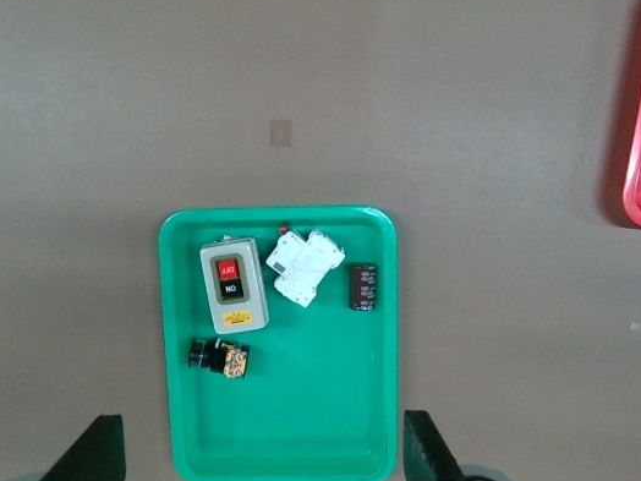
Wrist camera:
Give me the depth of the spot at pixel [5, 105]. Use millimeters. 514 mm.
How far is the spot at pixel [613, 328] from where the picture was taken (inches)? 22.0 in.
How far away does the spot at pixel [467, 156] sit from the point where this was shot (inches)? 20.8 in.
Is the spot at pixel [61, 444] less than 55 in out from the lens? Yes.
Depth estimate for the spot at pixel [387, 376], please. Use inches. 21.2 in.
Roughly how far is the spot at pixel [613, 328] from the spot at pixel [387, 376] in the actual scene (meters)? 0.268 m.
